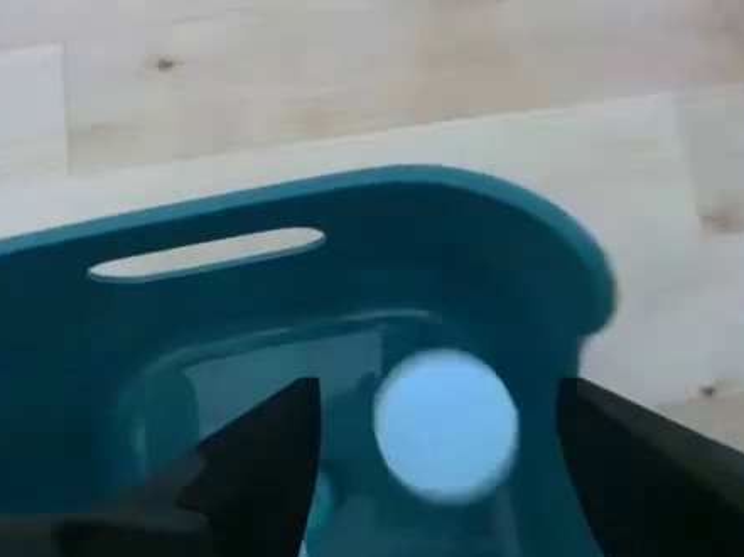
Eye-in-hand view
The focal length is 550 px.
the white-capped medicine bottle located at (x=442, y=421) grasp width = 3 centimeters
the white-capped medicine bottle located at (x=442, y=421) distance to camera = 10 centimeters
